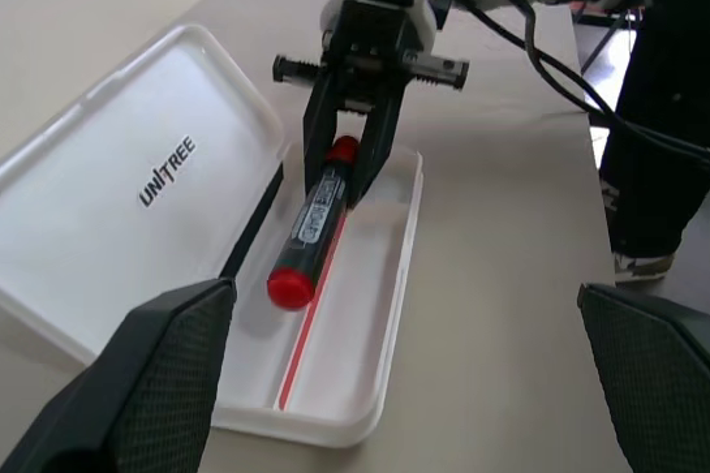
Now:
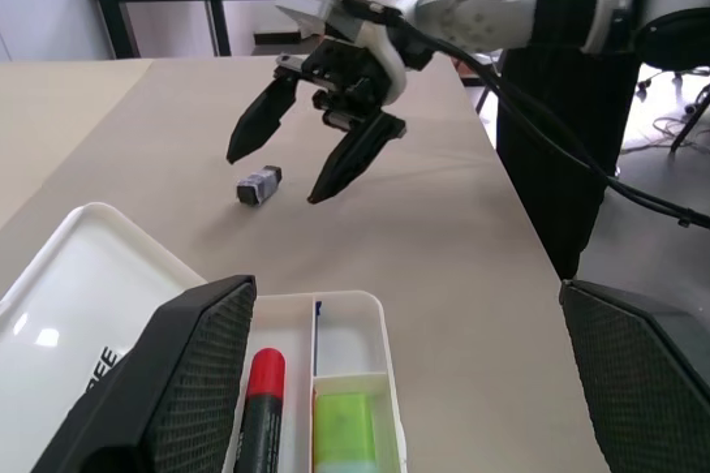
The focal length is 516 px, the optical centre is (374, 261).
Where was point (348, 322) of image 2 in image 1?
[392, 171]
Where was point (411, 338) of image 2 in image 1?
[441, 193]
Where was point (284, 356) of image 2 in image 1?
hidden
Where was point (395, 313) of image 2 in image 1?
[433, 173]
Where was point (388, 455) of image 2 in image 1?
[394, 267]
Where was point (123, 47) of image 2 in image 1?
out of view
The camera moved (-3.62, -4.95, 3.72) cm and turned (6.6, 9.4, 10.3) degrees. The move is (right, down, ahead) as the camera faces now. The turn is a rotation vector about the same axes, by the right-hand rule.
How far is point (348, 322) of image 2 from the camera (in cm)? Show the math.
Match in image 1: (392, 171)
Lens distortion: small
Corrected for the turn = (392, 171) rotated by (-6.6, -9.4, -10.3) degrees = (297, 236)
Shift in y = 236 - 322 = -86 px
Pixels from centre = 236 - 261 = -25 px
Depth = (focal length * move down - pixels from centre * move ahead) / shift = (516 * (-4.95) - (-25) * 3.72) / (-86) = (-2554.2 - (-93)) / (-86) = -2461.2 / (-86) = 28.6 cm
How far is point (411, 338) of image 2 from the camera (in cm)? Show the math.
Match in image 1: (441, 193)
Lens distortion: small
Corrected for the turn = (441, 193) rotated by (-6.6, -9.4, -10.3) degrees = (348, 250)
Shift in y = 250 - 338 = -88 px
Pixels from centre = 250 - 261 = -11 px
Depth = (focal length * move down - pixels from centre * move ahead) / shift = (516 * (-4.95) - (-11) * 3.72) / (-88) = (-2554.2 - (-40.92)) / (-88) = -2513.28 / (-88) = 28.6 cm
